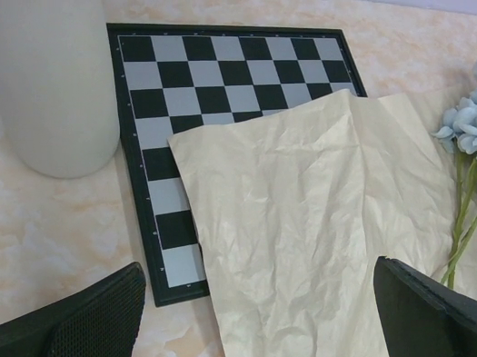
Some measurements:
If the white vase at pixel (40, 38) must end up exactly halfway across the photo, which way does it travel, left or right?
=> right
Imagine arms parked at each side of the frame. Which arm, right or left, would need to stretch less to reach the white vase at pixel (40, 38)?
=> left
